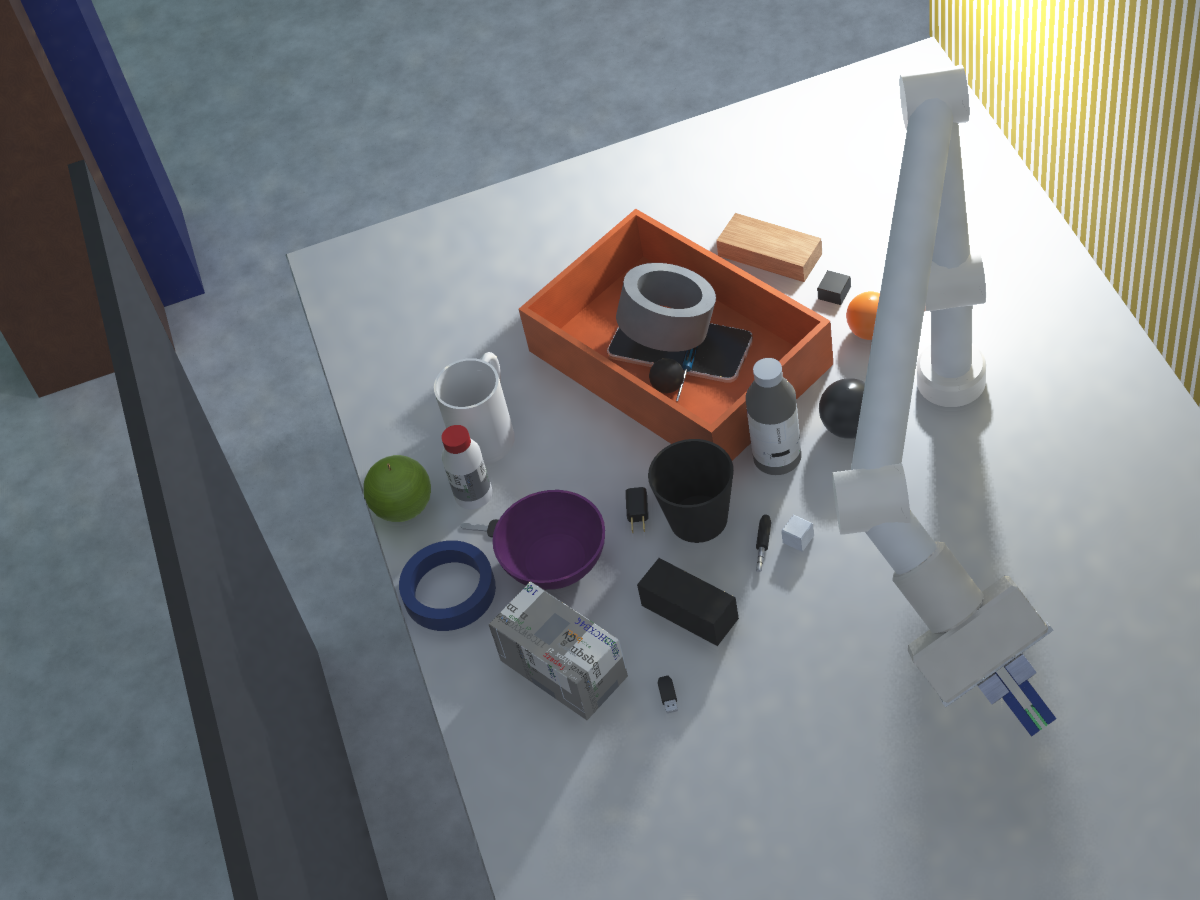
Prompt: Before I pick it up, is the roll of tape seen at 668,293 wider than 0.2 ft? Reply YES or NO.
Response: YES

Prompt: the depth at the block seen at 834,287? No need to be exact. Answer in a sentence.
Response: The camera is 7 ft from the block seen at 834,287.

Prompt: Does the box seen at 688,601 measure wider than 0.08 ft across? Reply YES or NO.
Response: YES

Prompt: Please tell me the depth of the roll of tape seen at 668,293 as seen from the camera. No need to be exact. Answer in a sentence.
Response: The camera is 7 ft from the roll of tape seen at 668,293.

Prompt: Compute the depth of the mug seen at 476,404 in camera coordinates. No need to be exact. Tell me briefly.
Response: Roughly 7 ft.

